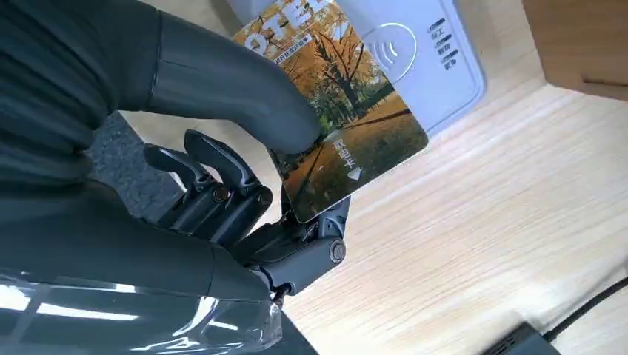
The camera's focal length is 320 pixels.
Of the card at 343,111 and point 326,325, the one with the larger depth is point 326,325.
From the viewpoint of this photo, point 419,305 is 10 in away.
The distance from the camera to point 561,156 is 8 in.
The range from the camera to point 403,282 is 10 in.
